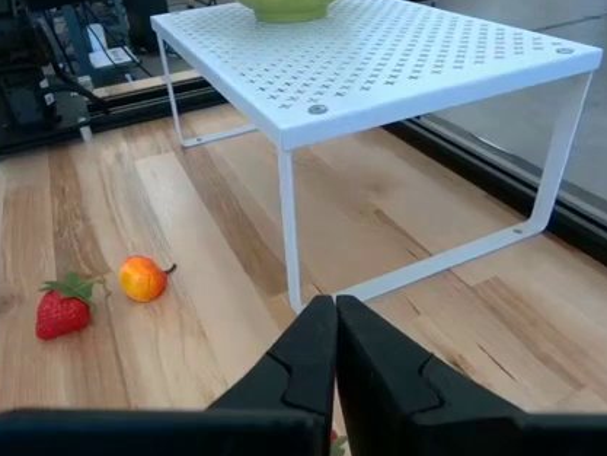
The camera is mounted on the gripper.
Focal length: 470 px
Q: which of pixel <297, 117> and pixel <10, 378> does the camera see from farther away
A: pixel <10, 378>
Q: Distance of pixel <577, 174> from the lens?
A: about 218 cm
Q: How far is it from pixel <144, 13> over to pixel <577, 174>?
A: about 288 cm
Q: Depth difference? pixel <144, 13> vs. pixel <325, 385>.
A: about 320 cm
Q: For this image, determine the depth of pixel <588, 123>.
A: about 262 cm
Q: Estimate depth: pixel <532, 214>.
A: about 37 cm
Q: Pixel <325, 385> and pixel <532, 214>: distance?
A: about 36 cm
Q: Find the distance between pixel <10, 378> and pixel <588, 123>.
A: about 299 cm
